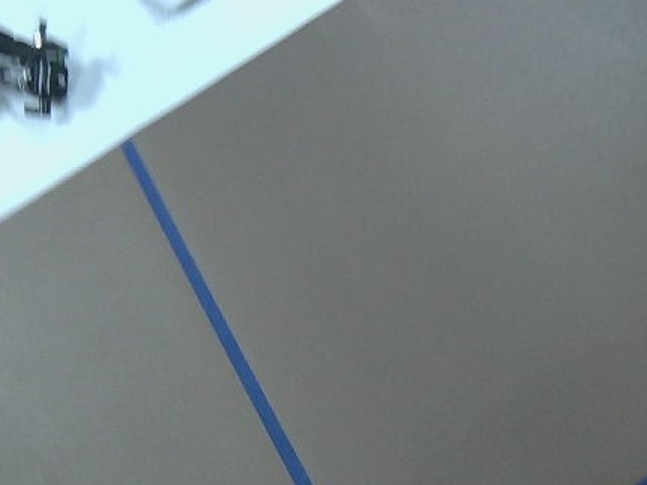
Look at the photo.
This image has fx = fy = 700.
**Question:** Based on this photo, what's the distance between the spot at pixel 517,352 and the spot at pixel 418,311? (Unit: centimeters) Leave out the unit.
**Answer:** 6.8

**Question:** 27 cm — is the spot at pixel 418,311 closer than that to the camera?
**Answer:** No

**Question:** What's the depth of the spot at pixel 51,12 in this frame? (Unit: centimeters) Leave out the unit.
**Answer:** 73.3

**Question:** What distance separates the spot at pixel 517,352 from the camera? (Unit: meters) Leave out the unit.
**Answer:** 0.431

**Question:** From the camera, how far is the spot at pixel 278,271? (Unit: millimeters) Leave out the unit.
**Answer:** 484

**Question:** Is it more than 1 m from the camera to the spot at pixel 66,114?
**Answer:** No

